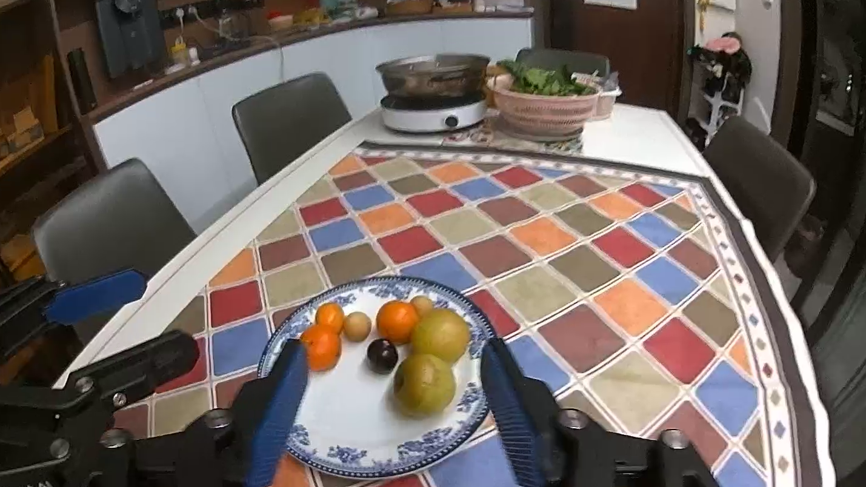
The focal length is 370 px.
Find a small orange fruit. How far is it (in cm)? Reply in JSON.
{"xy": [396, 319], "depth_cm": 32.2}
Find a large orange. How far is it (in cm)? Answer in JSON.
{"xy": [322, 343], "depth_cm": 31.0}
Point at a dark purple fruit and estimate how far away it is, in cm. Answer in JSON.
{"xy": [383, 354], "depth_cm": 30.5}
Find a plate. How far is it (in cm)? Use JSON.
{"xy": [349, 428], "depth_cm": 27.1}
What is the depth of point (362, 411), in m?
0.284
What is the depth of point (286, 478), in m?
0.239
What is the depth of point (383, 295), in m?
0.385
